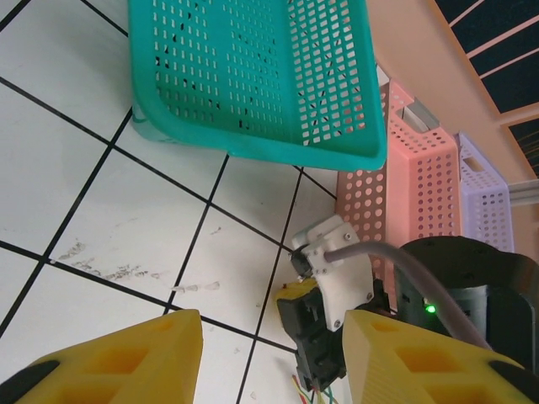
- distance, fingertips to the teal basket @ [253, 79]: 34.0 cm
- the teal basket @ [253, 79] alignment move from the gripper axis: 2.0 cm to the left and 3.0 cm up
